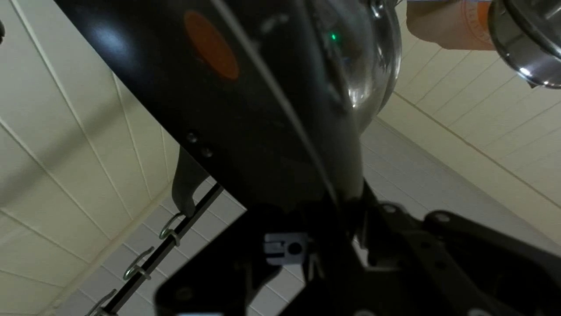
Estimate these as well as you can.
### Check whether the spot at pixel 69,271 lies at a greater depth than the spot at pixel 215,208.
No

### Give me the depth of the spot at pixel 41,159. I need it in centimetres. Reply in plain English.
The spot at pixel 41,159 lies at roughly 50.2 centimetres from the camera.

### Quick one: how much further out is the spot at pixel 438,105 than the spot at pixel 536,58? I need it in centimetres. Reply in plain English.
The extra depth of the spot at pixel 438,105 over the spot at pixel 536,58 is 88.3 centimetres.

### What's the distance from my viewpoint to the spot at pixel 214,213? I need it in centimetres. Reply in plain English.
The estimated depth of the spot at pixel 214,213 from the camera is 112.4 centimetres.

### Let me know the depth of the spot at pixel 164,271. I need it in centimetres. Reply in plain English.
The spot at pixel 164,271 is at a depth of 101.8 centimetres.

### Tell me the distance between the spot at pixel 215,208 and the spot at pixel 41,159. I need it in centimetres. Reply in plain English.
Taking depth into account, the spot at pixel 215,208 and the spot at pixel 41,159 are 66.7 centimetres apart.

